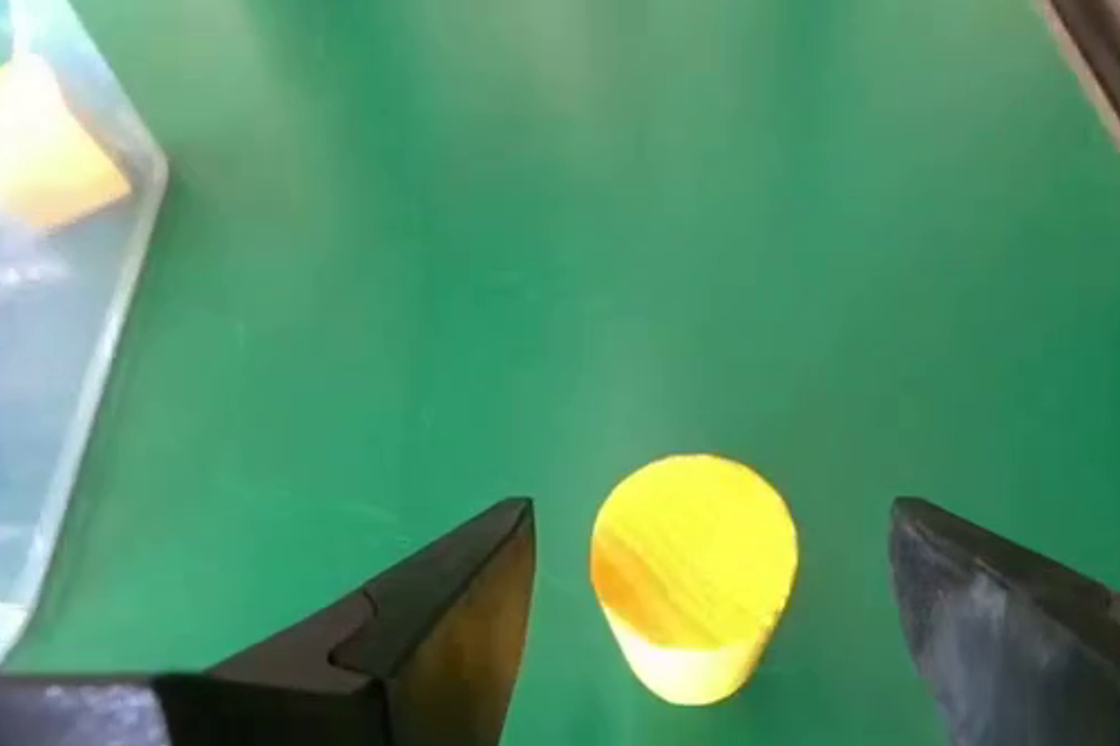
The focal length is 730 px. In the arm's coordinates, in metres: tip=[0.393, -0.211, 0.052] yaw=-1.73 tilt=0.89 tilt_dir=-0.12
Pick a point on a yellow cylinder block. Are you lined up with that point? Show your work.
Yellow cylinder block: pixel (694, 575)
Where the gripper would land if it went straight down: (719, 534)
Gap right in the picture ≈ -0.004 m
Gap up in the picture ≈ -0.010 m
Picture right, in the arm's axes = (cos(yaw), sin(yaw)) = (cos(-1.73), sin(-1.73)) = (-0.159, -0.987)
Picture up, in the arm's axes = (-sin(yaw), cos(yaw)) = (0.987, -0.159)
Move = gap right × picture right + gap up × picture up = -0.004 × (-0.159, -0.987) + (-0.010) × (0.987, -0.159) = (-0.009, 0.006) m
New position = tip + move = (0.393, -0.211) + (-0.009, 0.006) = (0.384, -0.205) m
Length of the move = √((-0.009)² + 0.006²) = 0.011 m
Lined up (within 0.02 m)? 0.011 < 0.02, so yes
